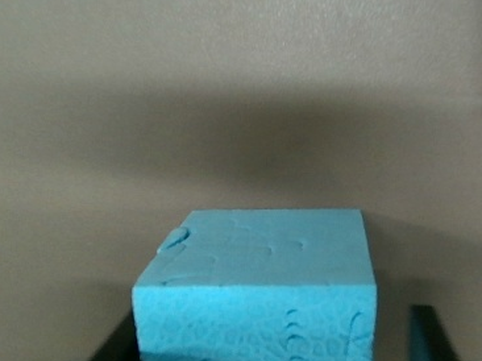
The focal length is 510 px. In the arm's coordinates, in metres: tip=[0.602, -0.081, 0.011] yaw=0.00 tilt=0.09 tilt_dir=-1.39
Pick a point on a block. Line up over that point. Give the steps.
Block: pixel (253, 302)
Going straight down, the gripper lands at: (285, 323)
Offset right in the image ≈ -0.004 m
Offset up in the image ≈ 0.029 m
Image right, in the arm's axes = (cos(yaw), sin(yaw)) = (cos(0.00), sin(0.00)) = (1.000, 0.000)
Image up, in the arm's axes = (-sin(yaw), cos(yaw)) = (0.000, 1.000)
Move = offset right × image right + offset up × image up = -0.004 × (1.000, 0.000) + 0.029 × (0.000, 1.000) = (-0.004, 0.029) m
Goal = tip + move = (0.602, -0.081) + (-0.004, 0.029) = (0.598, -0.052) m
Distance to move = √((-0.004)² + 0.029²) = 0.029 m
Lined up before moving (within 0.02 m)? 0.029 ≥ 0.02, so no
